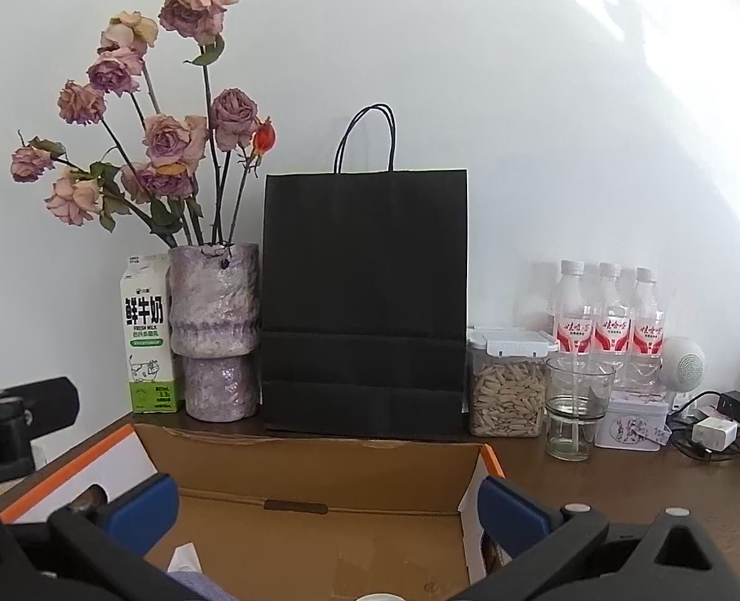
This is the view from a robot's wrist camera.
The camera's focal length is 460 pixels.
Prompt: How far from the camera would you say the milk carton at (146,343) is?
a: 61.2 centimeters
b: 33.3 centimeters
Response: a: 61.2 centimeters

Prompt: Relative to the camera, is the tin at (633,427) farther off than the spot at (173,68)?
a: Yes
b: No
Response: b: No

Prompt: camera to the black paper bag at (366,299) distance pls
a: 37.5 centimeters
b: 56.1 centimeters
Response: b: 56.1 centimeters

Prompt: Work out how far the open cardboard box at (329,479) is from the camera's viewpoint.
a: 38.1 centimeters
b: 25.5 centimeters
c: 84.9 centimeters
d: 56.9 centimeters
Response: a: 38.1 centimeters

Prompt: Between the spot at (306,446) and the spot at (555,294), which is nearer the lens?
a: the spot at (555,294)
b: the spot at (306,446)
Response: b: the spot at (306,446)

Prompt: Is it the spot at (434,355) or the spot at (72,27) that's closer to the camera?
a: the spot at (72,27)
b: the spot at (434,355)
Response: b: the spot at (434,355)

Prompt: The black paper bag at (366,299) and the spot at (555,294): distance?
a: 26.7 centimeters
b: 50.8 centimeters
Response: a: 26.7 centimeters

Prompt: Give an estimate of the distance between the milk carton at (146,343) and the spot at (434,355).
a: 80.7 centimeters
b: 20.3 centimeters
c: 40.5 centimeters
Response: c: 40.5 centimeters

